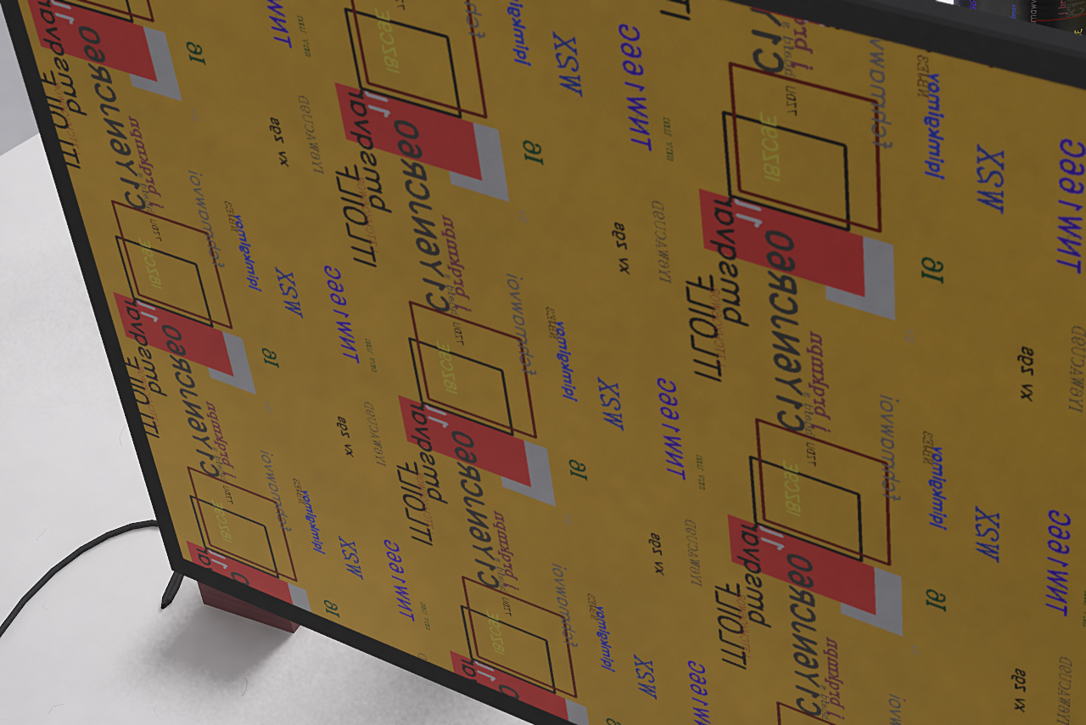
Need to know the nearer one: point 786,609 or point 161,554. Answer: Point 786,609.
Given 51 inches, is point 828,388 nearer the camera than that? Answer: Yep.
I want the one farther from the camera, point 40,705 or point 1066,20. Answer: Point 1066,20.
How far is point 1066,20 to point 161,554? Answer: 20.0 inches.
